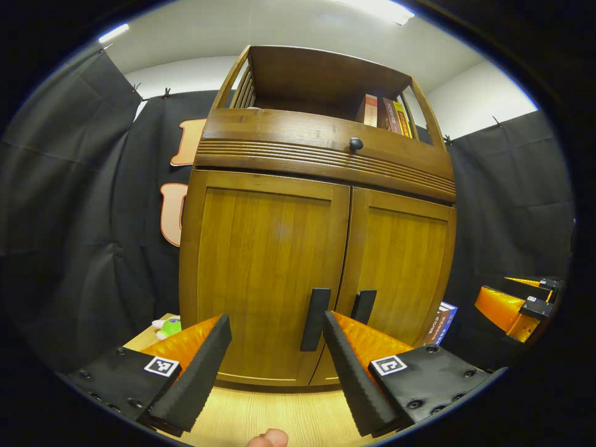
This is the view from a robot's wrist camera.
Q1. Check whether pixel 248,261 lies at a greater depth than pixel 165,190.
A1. No

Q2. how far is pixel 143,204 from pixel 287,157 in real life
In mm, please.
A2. 849 millimetres

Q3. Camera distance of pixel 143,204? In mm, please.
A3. 750 millimetres

